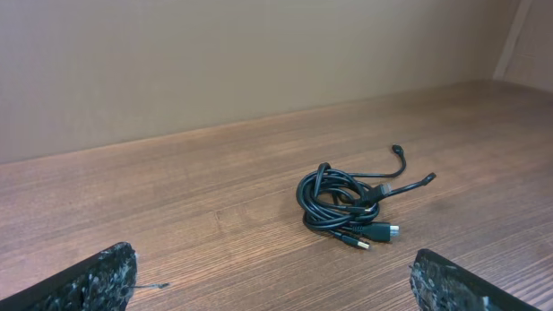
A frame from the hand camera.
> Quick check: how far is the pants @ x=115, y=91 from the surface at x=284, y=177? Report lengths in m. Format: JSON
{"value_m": null}
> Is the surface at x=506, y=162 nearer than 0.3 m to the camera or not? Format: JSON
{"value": false}
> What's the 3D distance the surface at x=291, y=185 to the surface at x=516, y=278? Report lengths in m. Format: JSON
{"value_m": 0.278}
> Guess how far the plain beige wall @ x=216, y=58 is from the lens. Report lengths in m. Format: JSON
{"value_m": 0.577}
